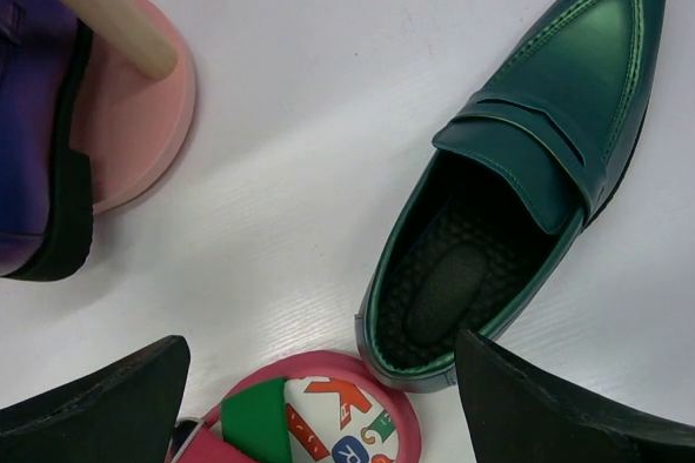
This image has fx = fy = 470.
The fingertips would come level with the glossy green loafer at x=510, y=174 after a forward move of 101 mm.
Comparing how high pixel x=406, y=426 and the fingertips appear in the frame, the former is lower.
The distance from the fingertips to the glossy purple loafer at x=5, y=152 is 232 mm.
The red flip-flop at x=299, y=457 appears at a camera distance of 292 mm.
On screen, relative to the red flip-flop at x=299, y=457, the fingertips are higher.
